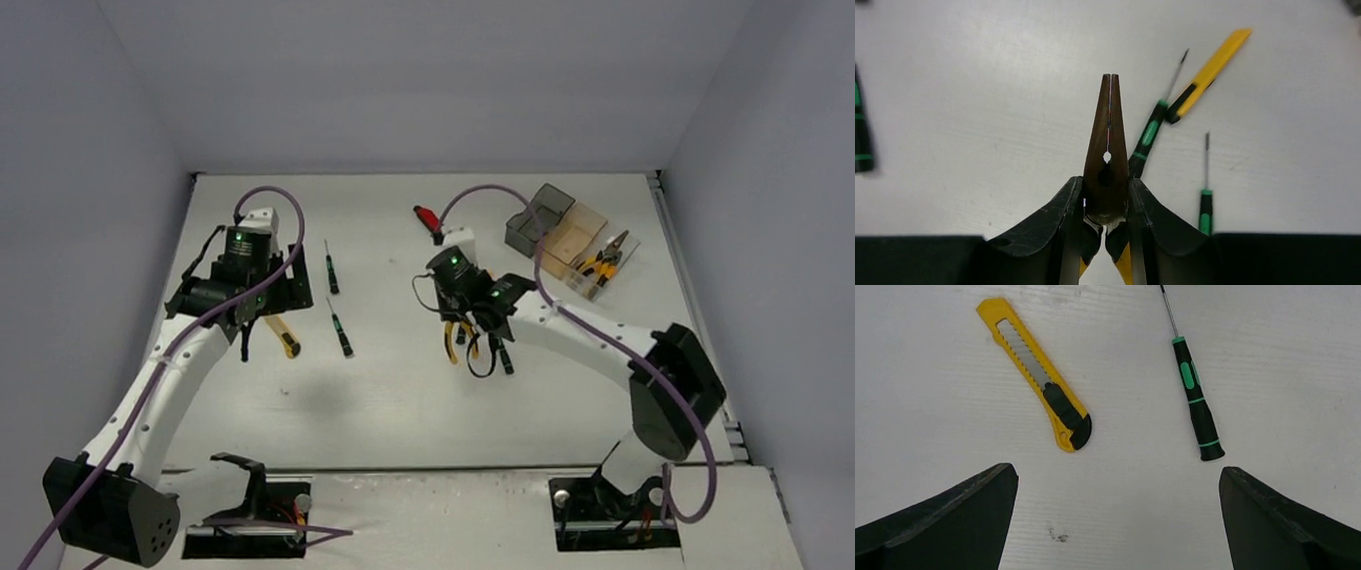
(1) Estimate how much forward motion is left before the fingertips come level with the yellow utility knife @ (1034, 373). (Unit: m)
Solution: ~0.143 m
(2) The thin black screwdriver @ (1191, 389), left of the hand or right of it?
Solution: Right
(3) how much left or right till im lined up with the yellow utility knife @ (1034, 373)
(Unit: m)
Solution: Left: 0.068 m
